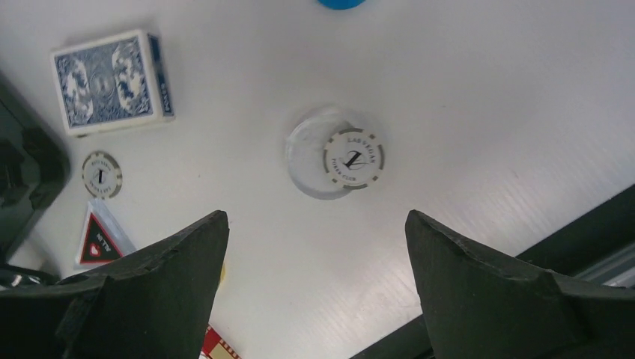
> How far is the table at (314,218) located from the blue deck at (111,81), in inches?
7.1
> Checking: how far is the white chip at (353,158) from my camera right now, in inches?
8.3
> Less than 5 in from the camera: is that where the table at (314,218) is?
No.
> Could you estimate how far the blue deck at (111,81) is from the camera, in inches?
9.3
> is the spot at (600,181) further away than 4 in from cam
Yes.
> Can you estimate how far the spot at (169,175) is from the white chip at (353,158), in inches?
6.0
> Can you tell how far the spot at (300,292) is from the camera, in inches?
9.8
